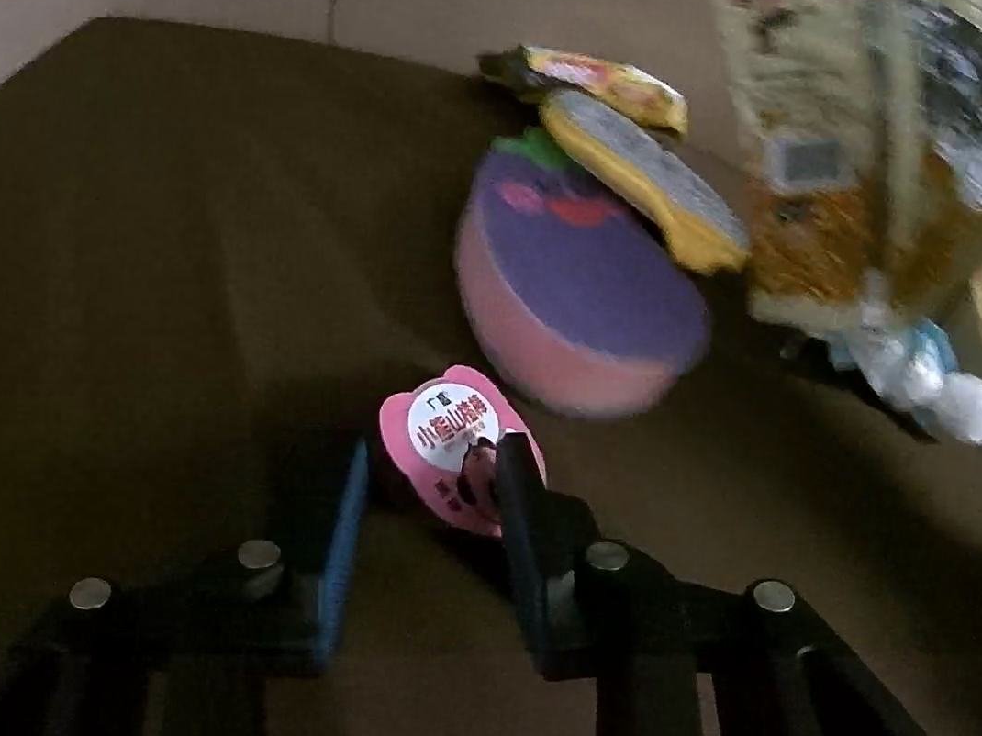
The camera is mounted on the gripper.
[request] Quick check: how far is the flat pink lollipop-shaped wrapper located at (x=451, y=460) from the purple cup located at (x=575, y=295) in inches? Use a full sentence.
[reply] From the flat pink lollipop-shaped wrapper to the purple cup it is 2.2 in.
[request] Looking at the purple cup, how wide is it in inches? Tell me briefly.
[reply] The estimated width of the purple cup is 3.2 in.
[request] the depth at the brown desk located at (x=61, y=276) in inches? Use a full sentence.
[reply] From where the picture was taken, the brown desk is about 6.0 in away.
